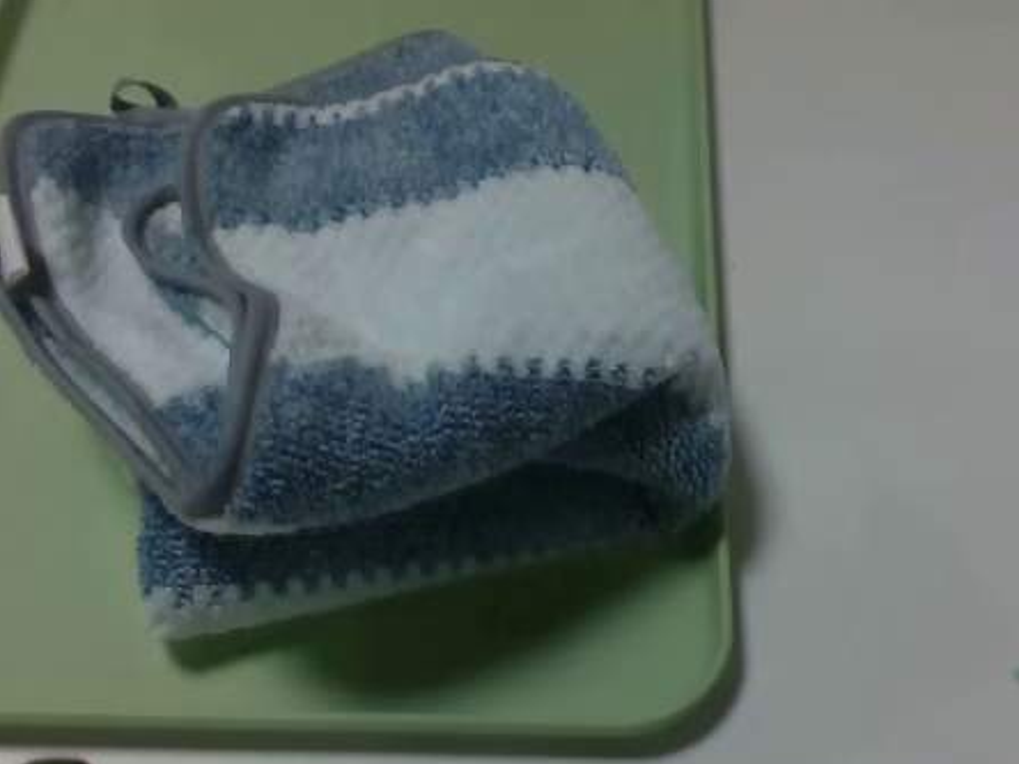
**Question:** To get the towel at x=370, y=306 over to the white tag, would it have to go right or left in the image?
Options: left | right
**Answer:** left

**Question:** To reach the tray at x=17, y=638, which way would the towel at x=370, y=306 need to slide across the image, right or left?
Options: right | left
**Answer:** left

**Question:** Is the towel at x=370, y=306 too broad to fit between fingers with a 30 centimetres opening?
Options: No | Yes
**Answer:** No

**Question:** Which vertical direction in the image is the tray at x=17, y=638 from the towel at x=370, y=306? Answer up or down.
Options: down | up
**Answer:** down

**Question:** Measured from the tray at x=17, y=638, is the white tag up or down in the camera frame?
Options: up | down
**Answer:** up

